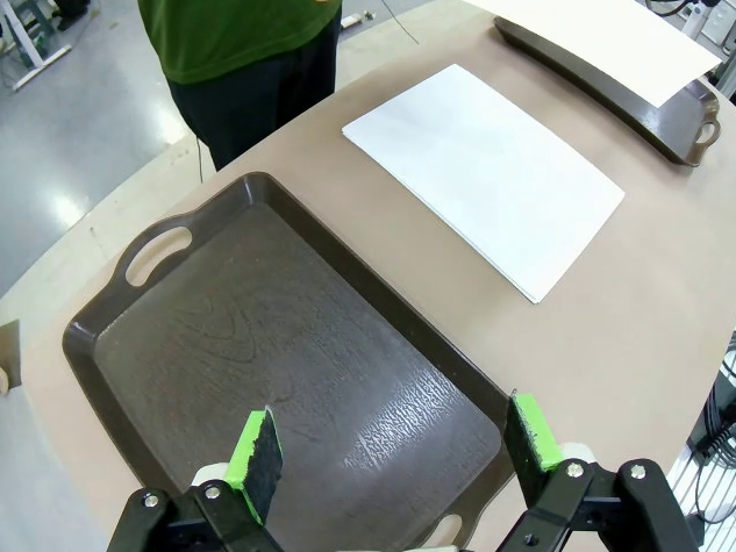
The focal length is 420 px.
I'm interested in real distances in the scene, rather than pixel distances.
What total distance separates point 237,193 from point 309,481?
29.3cm

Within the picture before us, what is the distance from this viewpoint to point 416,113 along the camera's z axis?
0.502 m

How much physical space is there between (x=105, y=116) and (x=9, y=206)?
0.651 meters

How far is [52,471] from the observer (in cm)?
102.6

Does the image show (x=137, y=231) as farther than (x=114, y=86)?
No

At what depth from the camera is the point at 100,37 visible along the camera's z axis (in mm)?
1979

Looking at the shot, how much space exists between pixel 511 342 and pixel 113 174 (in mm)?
1748

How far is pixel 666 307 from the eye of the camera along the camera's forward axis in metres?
0.403

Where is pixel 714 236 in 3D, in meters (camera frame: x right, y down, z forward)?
(0.489, -0.058, 0.448)

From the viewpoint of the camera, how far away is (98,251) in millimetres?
1384

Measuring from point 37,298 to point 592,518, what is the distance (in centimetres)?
178.7

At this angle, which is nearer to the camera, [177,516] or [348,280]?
[177,516]

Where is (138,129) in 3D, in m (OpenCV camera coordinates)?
(-1.039, -0.667, 1.636)

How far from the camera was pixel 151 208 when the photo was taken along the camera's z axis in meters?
1.460

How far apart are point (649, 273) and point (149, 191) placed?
1646mm

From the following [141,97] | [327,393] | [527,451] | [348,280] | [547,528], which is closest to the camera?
[547,528]

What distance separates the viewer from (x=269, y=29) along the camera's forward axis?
21.66 inches

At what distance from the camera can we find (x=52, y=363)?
1.183ft

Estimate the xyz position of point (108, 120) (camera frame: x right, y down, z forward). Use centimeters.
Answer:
(-125.6, -75.8, 167.0)

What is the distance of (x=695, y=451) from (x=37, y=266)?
6.732 ft

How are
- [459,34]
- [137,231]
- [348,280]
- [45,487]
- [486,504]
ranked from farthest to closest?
[137,231] > [45,487] > [459,34] > [348,280] > [486,504]

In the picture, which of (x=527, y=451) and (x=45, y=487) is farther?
(x=45, y=487)

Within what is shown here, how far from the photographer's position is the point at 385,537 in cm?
30.6
